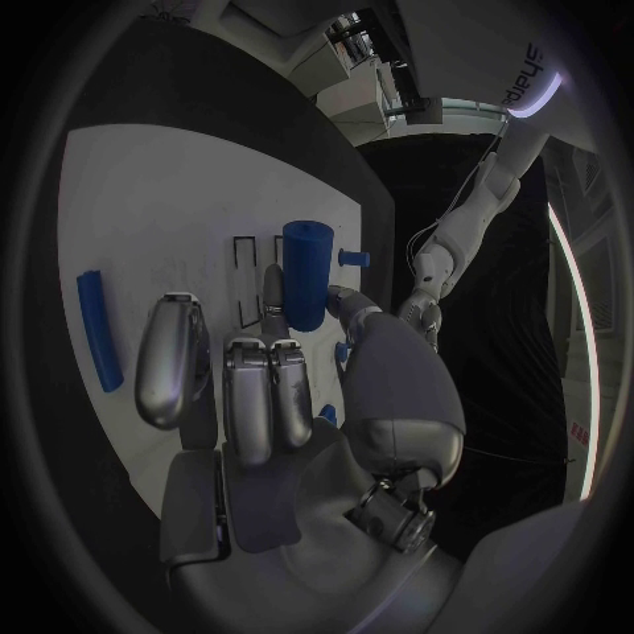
what depth is the spot at column 373, row 205 at
Give it in meters.
0.369m
Relative to the camera, is the spot at column 317, row 406 farther off than the spot at column 171, row 272? (Y/N)
Y
Next, the distance between the spot at column 171, row 272 and the spot at column 279, row 229. Give it in meters.
0.100m
Which object has the greater depth, the spot at column 245, row 300 or the spot at column 279, row 229?
The spot at column 279, row 229
The spot at column 288, row 190 is how far from the camera, in meters?
0.162m
Depth estimate for the spot at column 304, row 176, please. Give it in meters.
0.177m
